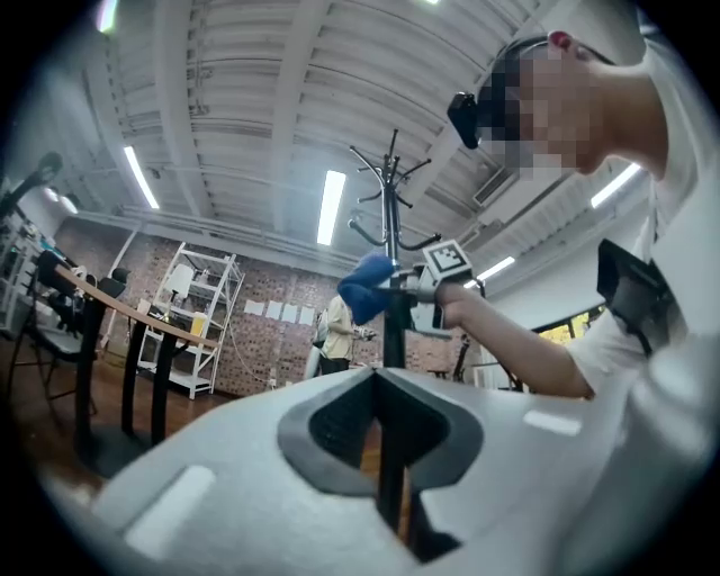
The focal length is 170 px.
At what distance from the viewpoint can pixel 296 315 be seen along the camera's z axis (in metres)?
2.542

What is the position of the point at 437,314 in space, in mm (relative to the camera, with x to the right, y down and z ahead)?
(110, 43, 252)

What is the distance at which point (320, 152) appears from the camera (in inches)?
66.22

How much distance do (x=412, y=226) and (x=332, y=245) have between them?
1530 mm

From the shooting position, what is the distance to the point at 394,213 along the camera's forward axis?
52.9 centimetres

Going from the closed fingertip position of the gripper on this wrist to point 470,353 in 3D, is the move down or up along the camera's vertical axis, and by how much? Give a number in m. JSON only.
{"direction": "down", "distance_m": 1.509}

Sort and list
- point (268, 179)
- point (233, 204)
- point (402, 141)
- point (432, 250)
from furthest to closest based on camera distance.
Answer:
point (233, 204) → point (268, 179) → point (402, 141) → point (432, 250)

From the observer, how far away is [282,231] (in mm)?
2565

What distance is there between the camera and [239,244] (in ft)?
8.603

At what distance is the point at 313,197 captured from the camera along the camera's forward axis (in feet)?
7.358

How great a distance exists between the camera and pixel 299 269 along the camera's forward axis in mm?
2901

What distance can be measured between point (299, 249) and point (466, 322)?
2841 millimetres

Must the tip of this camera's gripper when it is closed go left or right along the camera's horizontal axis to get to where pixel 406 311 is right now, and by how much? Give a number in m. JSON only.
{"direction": "right", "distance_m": 0.066}

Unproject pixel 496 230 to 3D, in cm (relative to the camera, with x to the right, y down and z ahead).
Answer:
(203.8, -89.5, 220.1)

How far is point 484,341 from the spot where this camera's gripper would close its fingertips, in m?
0.207

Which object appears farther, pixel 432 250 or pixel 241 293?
pixel 241 293

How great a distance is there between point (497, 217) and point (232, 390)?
434.2 centimetres

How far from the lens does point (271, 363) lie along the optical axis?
2.113 meters

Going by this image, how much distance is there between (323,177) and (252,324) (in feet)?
7.624

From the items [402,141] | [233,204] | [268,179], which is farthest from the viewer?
[233,204]

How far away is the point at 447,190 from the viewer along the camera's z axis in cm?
201.5

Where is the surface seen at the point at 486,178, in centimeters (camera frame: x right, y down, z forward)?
(159.2, -144.4, 174.1)

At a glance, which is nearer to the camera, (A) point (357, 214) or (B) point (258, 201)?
(A) point (357, 214)

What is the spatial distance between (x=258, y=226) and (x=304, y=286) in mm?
1456

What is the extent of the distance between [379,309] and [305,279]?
2776 millimetres

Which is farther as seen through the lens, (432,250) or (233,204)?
(233,204)

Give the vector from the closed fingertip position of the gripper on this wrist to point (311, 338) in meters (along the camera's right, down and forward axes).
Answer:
(-0.854, 0.731, 2.374)
